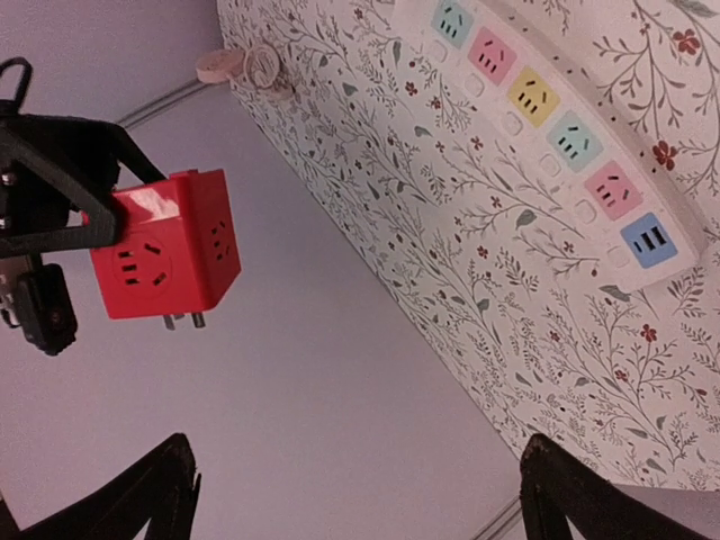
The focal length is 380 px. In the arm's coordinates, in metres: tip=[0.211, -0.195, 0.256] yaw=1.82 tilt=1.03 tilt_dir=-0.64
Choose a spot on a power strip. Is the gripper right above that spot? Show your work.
Power strip: pixel (538, 98)
Going straight down, the gripper lands at: (676, 140)
Gap right in the image: about -0.092 m
Gap up in the image: about -0.023 m (measured in the arm's xy plane; from this camera angle, the point appears above the landing spot)
Image right, in the arm's axes = (cos(yaw), sin(yaw)) = (cos(1.82), sin(1.82)) = (-0.247, 0.969)
Image up, in the arm's axes = (-sin(yaw), cos(yaw)) = (-0.969, -0.247)
Move = gap right * image right + gap up * image up = -0.092 * (-0.247, 0.969) + (-0.023) * (-0.969, -0.247) = (0.045, -0.083) m
Goal = tip + move = (0.211, -0.195) + (0.045, -0.083) = (0.256, -0.278) m
Length of the move = sqrt(0.045^2 + (-0.083)^2) = 0.094 m
Lined up (within 0.02 m)? 0.094 >= 0.02, so no
